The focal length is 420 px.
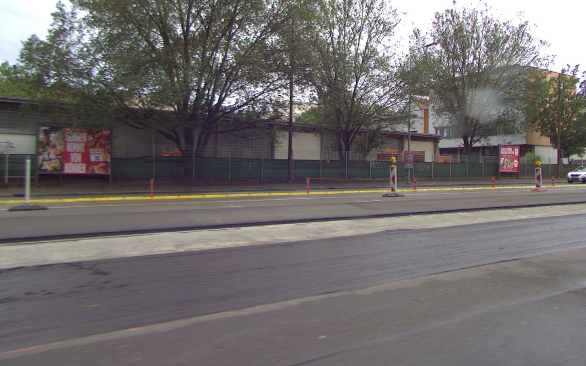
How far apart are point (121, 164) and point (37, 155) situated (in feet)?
14.3

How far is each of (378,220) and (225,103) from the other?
21.1 metres

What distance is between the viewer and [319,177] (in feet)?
105

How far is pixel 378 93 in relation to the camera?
1301 inches

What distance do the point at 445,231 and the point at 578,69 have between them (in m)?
54.1

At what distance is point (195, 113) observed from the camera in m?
29.4

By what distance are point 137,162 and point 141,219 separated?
683 inches

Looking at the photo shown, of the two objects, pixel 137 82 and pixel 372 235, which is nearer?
pixel 372 235

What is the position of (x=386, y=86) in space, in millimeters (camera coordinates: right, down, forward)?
(7295, -7265, 32747)

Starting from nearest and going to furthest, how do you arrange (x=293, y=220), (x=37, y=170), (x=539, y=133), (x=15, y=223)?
(x=15, y=223), (x=293, y=220), (x=37, y=170), (x=539, y=133)

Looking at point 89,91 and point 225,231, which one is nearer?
point 225,231

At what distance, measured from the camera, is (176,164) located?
86.8 ft

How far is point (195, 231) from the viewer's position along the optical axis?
854cm

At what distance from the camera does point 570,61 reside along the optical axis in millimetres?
50055

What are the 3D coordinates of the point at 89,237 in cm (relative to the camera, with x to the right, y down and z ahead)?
(-373, 95, 772)

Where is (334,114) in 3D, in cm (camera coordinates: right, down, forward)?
(321, -511, 3252)

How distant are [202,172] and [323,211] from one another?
1751 centimetres

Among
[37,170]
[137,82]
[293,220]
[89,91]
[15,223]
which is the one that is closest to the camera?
[15,223]

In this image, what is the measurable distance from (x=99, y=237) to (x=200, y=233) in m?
1.86

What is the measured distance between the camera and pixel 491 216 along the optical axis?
37.8 ft

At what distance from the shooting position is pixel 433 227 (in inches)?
386

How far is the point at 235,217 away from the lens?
987cm

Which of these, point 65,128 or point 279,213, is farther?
point 65,128
